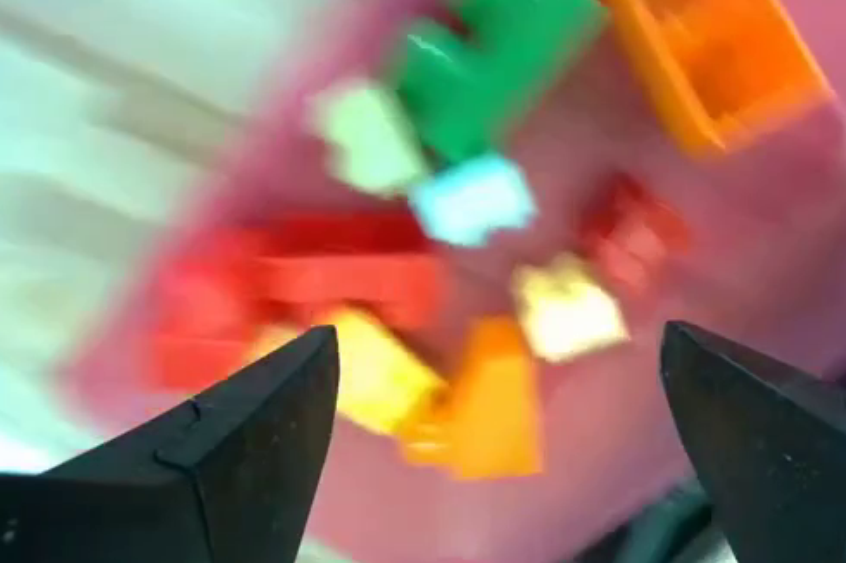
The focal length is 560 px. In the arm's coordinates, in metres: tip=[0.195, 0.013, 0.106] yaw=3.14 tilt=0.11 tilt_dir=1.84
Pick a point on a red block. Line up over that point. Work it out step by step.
Red block: pixel (632, 228)
Spot straight below the gripper: (484, 202)
Error right in the image: about 0.051 m
Error up in the image: about -0.011 m
Image right, in the arm's axes = (cos(yaw), sin(yaw)) = (cos(3.14), sin(3.14)) = (-1.000, 0.002)
Image up, in the arm's axes = (-sin(yaw), cos(yaw)) = (-0.002, -1.000)
Move = error right * image right + error up * image up = 0.051 * (-1.000, 0.002) + (-0.011) * (-0.002, -1.000) = (-0.051, 0.011) m
Target = tip + move = (0.195, 0.013) + (-0.051, 0.011) = (0.144, 0.024) m
Distance to move = sqrt((-0.051)^2 + 0.011^2) = 0.052 m
Lined up before moving (within 0.02 m)? 0.052 >= 0.02, so no
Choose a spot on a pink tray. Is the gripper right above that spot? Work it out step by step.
Pink tray: pixel (845, 216)
Spot straight below the gripper: (484, 202)
Error right in the image: about 0.151 m
Error up in the image: about -0.021 m
Image right, in the arm's axes = (cos(yaw), sin(yaw)) = (cos(3.14), sin(3.14)) = (-1.000, 0.002)
Image up, in the arm's axes = (-sin(yaw), cos(yaw)) = (-0.002, -1.000)
Move = error right * image right + error up * image up = 0.151 * (-1.000, 0.002) + (-0.021) * (-0.002, -1.000) = (-0.151, 0.021) m
Target = tip + move = (0.195, 0.013) + (-0.151, 0.021) = (0.044, 0.034) m
Distance to move = sqrt((-0.151)^2 + 0.021^2) = 0.152 m
Lined up (within 0.02 m)? 0.152 >= 0.02, so no
